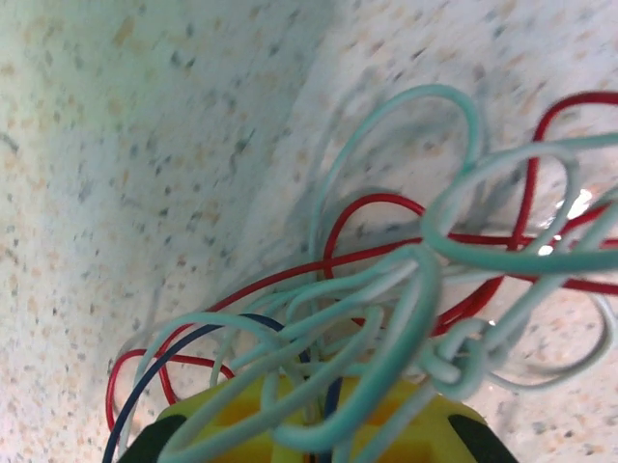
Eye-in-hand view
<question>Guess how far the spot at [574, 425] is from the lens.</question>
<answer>8.8 cm</answer>
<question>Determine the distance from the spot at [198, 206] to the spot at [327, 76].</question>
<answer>4.3 cm</answer>
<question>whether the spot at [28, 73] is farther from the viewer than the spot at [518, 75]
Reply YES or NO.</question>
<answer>YES</answer>
